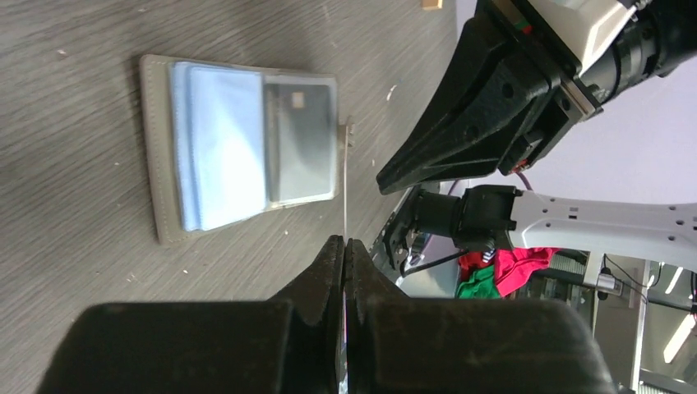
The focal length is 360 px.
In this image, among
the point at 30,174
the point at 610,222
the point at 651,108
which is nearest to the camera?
the point at 30,174

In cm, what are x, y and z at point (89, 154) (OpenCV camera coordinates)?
(-12.3, -2.1, 16.6)

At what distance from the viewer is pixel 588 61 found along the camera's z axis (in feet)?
0.505

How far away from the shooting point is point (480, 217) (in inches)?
18.20

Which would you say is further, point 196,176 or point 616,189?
point 616,189

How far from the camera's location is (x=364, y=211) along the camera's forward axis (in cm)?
41.6

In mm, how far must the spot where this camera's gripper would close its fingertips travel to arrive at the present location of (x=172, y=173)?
114

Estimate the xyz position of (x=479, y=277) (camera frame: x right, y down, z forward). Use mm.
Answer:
(332, 199, 896)

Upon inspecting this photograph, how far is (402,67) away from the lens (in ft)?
1.466

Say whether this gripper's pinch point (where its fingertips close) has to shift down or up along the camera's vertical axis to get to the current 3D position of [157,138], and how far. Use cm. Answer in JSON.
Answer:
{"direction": "up", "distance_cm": 5.0}

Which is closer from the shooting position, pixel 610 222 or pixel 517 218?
pixel 610 222

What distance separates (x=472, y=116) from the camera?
7.49 inches

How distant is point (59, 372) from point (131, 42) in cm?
19.1

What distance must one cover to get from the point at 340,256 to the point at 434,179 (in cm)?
14.8

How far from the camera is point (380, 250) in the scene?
0.471 meters

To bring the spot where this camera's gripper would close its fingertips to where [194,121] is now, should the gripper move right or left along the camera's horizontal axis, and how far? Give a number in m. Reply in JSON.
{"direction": "left", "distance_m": 0.083}

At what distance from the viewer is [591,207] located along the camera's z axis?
1.334 feet

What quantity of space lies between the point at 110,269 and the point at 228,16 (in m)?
0.163

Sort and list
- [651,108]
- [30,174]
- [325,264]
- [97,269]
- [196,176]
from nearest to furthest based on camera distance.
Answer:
[325,264]
[30,174]
[97,269]
[196,176]
[651,108]

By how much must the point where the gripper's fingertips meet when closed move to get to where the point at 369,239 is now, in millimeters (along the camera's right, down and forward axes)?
(29, 31, 289)

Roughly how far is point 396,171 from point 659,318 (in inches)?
183.24

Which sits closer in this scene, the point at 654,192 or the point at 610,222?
the point at 610,222

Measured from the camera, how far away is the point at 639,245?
36.9cm

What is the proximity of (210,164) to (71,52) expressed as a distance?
8.2 cm

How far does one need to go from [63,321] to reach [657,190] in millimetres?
852

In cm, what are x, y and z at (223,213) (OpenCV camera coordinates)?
(-7.9, 0.9, 22.5)

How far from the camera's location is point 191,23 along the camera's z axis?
0.654 feet
